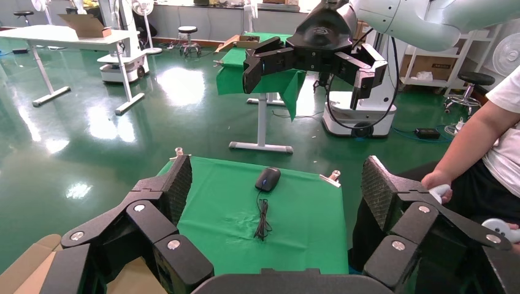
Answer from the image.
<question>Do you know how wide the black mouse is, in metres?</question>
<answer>approximately 0.061 m</answer>
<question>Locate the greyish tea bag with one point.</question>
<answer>I don't see any greyish tea bag in this image.</answer>
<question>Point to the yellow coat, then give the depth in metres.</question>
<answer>I can't see the yellow coat here.</answer>
